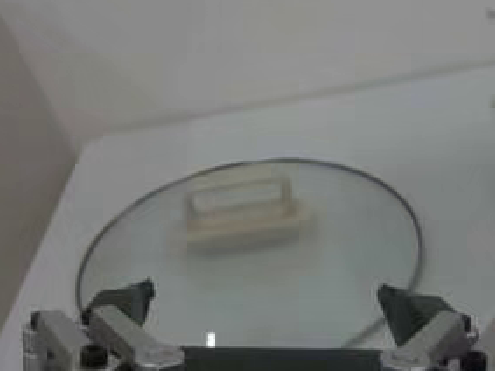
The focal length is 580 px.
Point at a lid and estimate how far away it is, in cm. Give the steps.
Pixel: (268, 244)
Edge pixels: (90, 250), (421, 255)
Span in pixels = sqrt((421 - 90)**2 + (255 - 250)**2) = 331 px
Physical span ~ 28.2 cm
Depth = focal length * physical span / span in pixels = 580 * 28.2 / 331 = 49.4 cm
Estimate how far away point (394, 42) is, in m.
0.715
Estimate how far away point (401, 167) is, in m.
0.555
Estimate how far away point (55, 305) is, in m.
0.456
